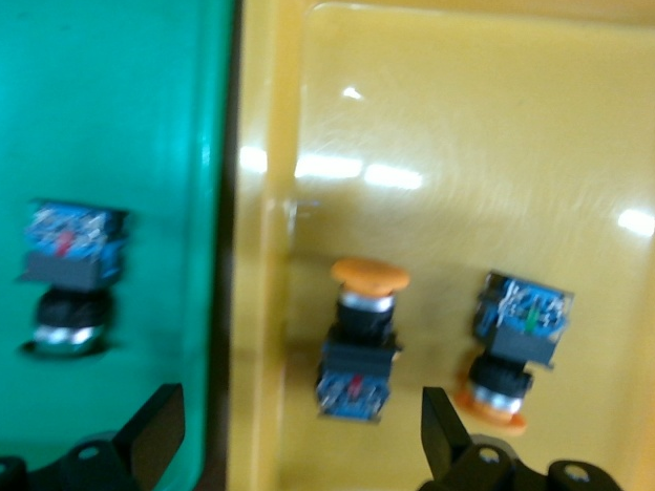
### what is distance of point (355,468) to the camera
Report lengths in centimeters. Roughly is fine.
24 cm

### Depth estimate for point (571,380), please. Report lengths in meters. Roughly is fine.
0.24 m

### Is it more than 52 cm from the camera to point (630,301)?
Nope

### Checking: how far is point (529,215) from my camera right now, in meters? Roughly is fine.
0.22 m

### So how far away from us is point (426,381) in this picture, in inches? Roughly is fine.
9 in

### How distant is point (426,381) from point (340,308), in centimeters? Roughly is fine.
8 cm

